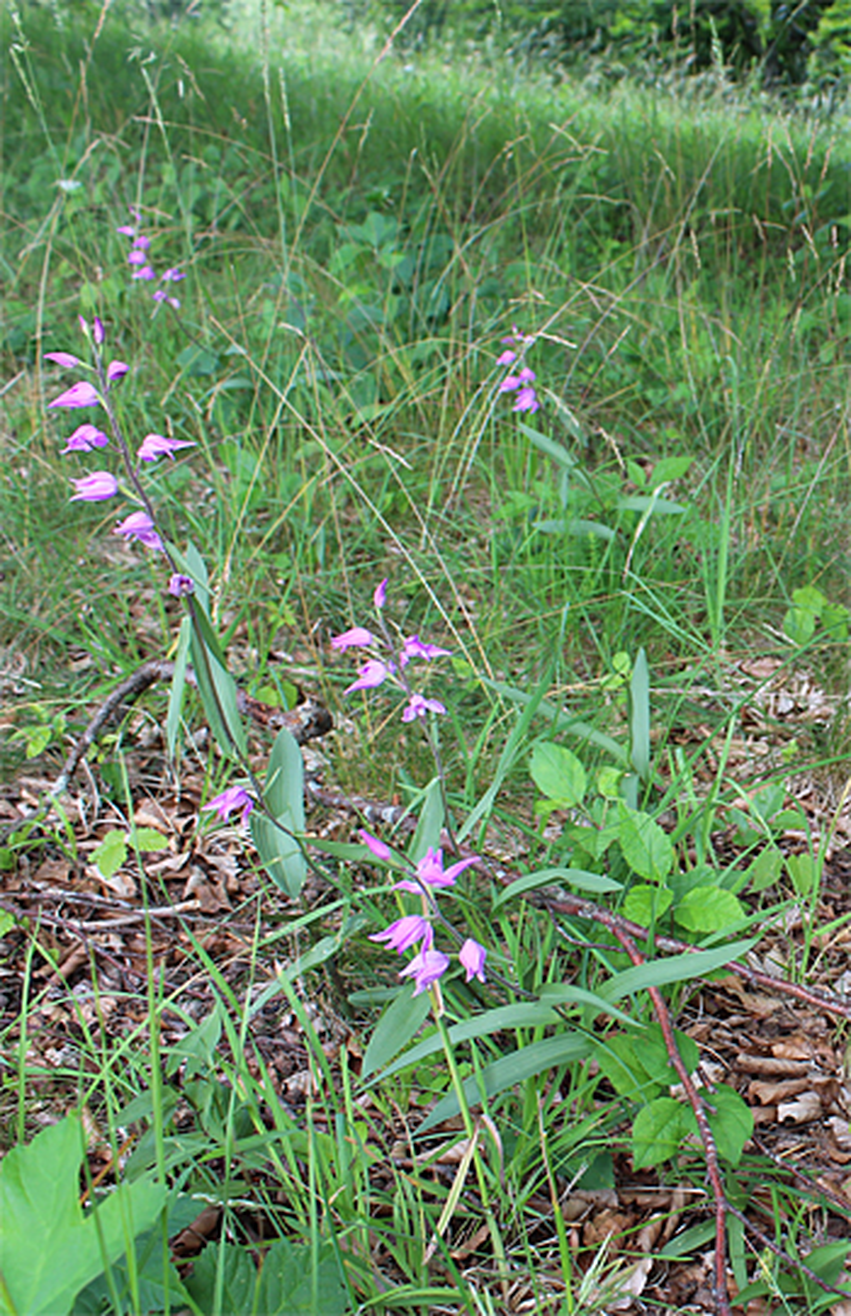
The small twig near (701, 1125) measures 0.6 cm across.
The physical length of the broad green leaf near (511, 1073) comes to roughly 11.1 cm.
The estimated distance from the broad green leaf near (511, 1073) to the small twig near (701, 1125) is 10.9 cm.
